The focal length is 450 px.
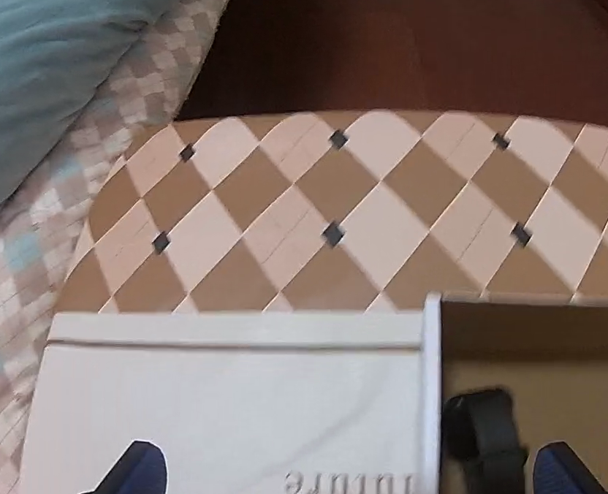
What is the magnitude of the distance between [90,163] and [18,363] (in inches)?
7.29

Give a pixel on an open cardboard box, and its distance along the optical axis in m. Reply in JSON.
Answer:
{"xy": [563, 330], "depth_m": 0.183}

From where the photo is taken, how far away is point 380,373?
0.766 ft

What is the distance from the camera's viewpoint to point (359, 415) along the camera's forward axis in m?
0.223

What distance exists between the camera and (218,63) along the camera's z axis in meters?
1.222

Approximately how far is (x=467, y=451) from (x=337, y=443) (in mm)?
69

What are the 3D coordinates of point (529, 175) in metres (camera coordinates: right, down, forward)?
(0.157, -0.055, 0.288)

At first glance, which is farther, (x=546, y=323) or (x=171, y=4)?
(x=171, y=4)

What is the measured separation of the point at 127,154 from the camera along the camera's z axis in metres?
0.370

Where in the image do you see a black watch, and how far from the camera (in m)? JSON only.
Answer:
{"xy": [483, 461], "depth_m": 0.154}

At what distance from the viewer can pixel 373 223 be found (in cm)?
28.6

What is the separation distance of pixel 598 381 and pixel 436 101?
0.911 metres

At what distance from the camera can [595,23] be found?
3.781 ft

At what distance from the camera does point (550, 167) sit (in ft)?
0.948

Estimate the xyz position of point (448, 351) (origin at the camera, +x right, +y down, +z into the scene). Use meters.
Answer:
(0.074, 0.053, 0.216)

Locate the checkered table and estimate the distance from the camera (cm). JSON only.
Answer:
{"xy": [417, 205], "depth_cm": 28.8}

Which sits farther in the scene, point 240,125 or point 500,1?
point 500,1

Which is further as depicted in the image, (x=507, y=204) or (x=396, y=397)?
(x=507, y=204)

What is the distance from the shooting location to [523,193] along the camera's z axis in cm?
28.1

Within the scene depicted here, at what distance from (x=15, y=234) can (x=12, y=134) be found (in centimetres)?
8.1
